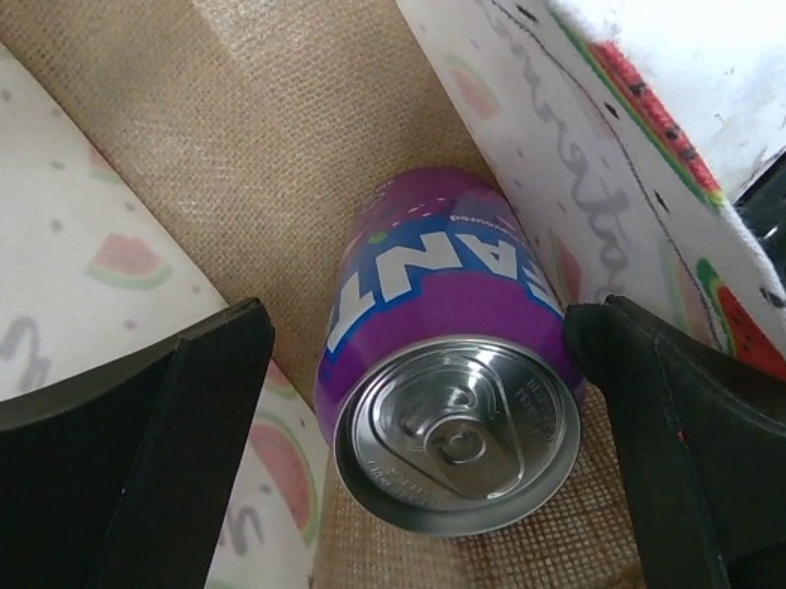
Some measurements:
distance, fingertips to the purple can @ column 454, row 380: 3 cm
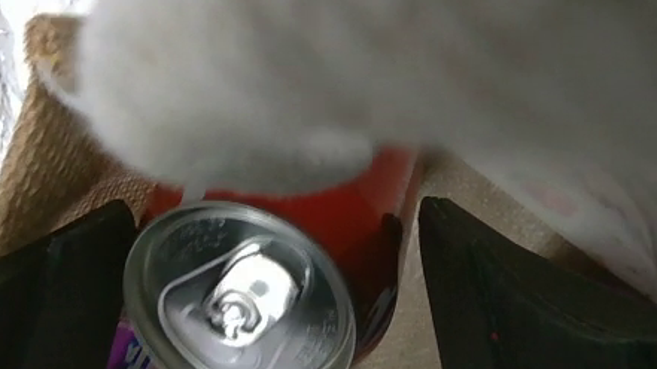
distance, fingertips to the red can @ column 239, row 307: 3 cm
